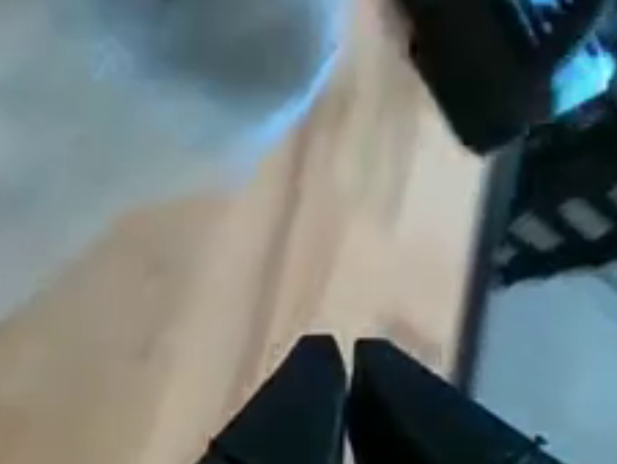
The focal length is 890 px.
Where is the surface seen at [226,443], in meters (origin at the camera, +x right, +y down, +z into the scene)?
(-0.007, 0.018, 0.075)

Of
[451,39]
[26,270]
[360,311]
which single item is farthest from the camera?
[360,311]

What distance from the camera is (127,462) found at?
307mm

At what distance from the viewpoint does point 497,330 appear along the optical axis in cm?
173.3

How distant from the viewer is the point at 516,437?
0.078m

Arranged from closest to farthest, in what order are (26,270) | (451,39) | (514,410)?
(451,39) → (26,270) → (514,410)

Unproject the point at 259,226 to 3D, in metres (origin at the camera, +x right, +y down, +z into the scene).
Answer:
(-0.021, -0.002, 0.372)

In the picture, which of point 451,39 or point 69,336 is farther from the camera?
point 69,336

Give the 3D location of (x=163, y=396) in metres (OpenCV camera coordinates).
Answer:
(-0.053, 0.060, 0.322)

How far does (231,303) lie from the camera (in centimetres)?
35.3

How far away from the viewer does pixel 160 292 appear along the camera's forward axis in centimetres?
33.3

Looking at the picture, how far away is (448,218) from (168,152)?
0.535ft

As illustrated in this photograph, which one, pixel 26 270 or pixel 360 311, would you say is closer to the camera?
pixel 26 270

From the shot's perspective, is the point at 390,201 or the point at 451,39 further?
the point at 390,201

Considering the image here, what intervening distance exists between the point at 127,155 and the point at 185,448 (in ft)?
0.369

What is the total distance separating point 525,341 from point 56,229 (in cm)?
157.0

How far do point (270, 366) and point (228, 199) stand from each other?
0.070 m

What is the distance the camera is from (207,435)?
33.0 centimetres

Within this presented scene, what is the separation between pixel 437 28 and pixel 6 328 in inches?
7.03

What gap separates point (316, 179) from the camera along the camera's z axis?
40.0 centimetres

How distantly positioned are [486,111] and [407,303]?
0.235m

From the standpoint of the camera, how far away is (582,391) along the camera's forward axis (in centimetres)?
185.3

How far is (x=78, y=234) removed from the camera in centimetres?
31.6
